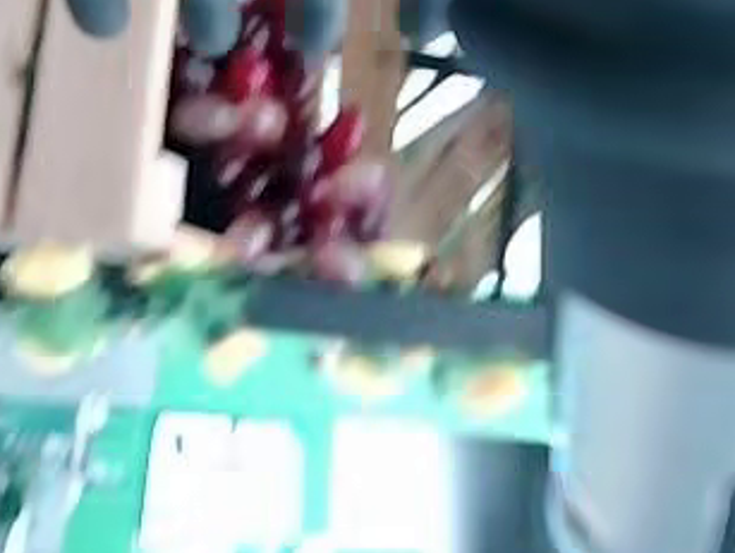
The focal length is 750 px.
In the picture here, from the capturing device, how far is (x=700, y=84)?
0.093 m

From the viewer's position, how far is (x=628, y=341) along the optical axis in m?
0.133

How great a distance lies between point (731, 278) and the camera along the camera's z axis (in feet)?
0.374

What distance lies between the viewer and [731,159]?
97 millimetres

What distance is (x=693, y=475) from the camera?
151 mm

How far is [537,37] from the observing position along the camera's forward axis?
102mm

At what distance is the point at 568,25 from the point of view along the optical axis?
9.8 centimetres

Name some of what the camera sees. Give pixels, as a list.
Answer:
- red grapes (271, 120)

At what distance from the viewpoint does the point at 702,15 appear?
0.295 ft
